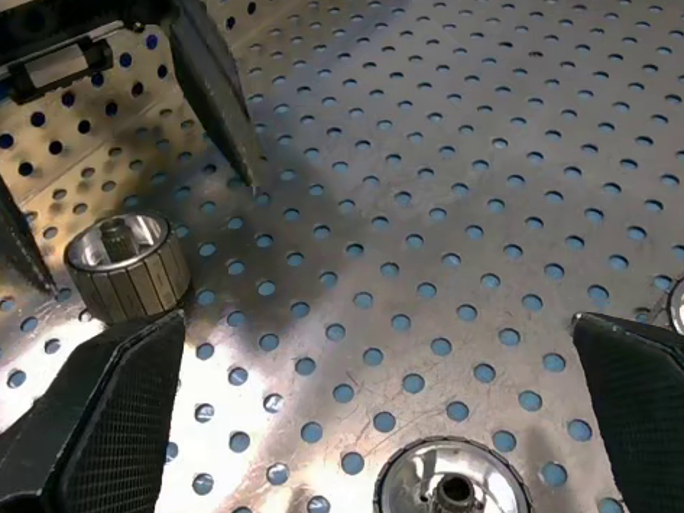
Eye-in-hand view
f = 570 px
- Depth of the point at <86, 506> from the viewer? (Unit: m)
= 0.06
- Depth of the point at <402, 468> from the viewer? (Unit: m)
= 0.15
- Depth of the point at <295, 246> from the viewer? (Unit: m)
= 0.21
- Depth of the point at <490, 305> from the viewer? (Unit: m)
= 0.19
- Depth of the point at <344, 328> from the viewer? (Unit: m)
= 0.19
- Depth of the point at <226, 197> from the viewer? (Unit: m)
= 0.23
